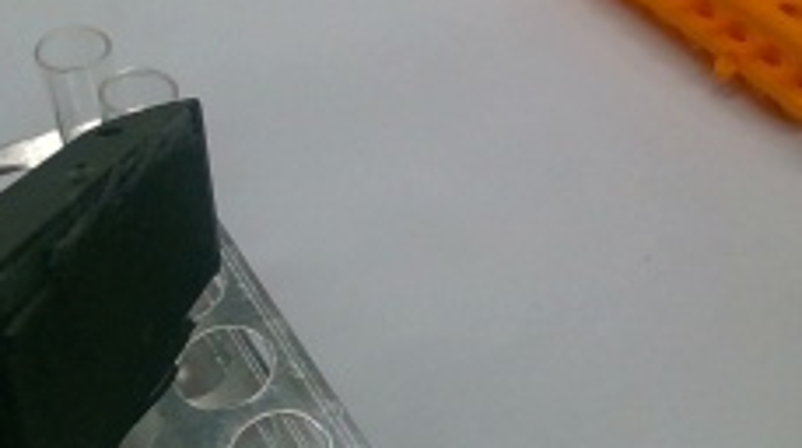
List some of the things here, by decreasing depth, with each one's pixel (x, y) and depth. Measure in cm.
glass test tube: [71, 61]; 16.2 cm
glass test tube: [124, 92]; 15.5 cm

